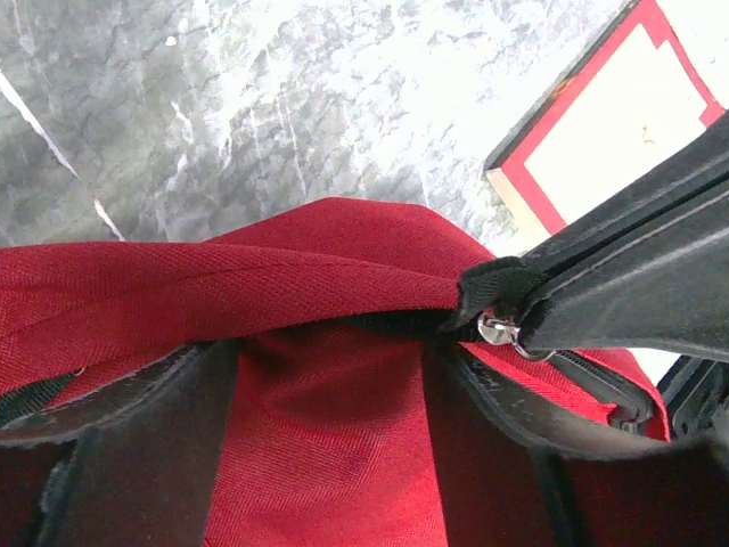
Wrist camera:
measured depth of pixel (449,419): 11 cm
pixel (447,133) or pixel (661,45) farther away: Pixel (661,45)
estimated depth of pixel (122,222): 21 cm
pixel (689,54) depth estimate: 40 cm
